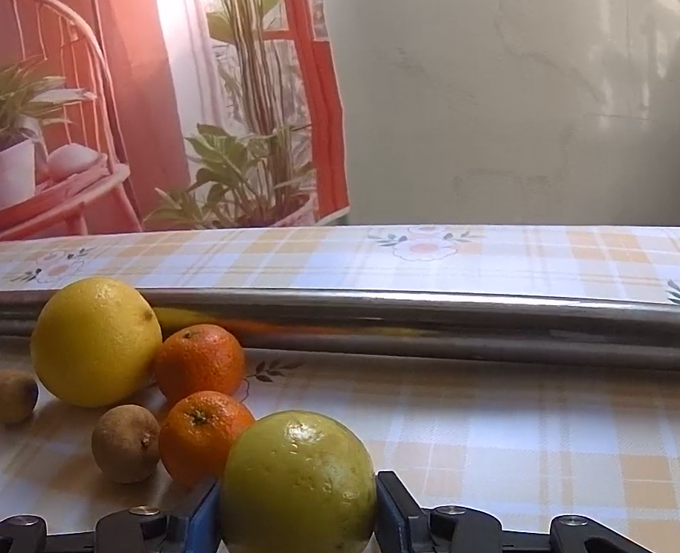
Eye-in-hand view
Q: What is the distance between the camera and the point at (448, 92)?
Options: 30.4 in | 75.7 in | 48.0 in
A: 48.0 in
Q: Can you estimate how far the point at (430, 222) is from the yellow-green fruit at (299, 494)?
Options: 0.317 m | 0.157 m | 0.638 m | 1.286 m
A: 1.286 m
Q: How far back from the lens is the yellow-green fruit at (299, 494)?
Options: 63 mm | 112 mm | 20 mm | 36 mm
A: 112 mm
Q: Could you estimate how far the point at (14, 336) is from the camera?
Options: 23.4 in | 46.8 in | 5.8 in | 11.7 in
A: 11.7 in
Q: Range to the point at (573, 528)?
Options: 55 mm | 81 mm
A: 81 mm
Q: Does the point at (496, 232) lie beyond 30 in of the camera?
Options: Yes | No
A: No
